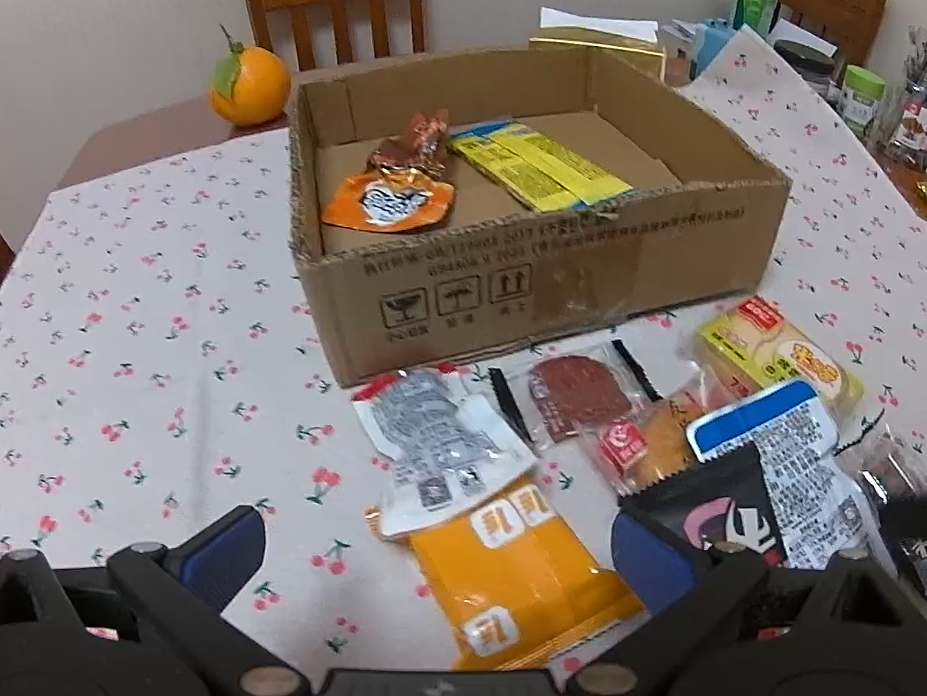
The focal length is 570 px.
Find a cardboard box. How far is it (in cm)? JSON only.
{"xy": [498, 279], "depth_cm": 24.5}
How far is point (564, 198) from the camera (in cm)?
31.5
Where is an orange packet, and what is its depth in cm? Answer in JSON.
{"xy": [378, 200], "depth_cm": 33.6}
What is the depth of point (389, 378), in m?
0.268
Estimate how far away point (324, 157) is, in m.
0.408
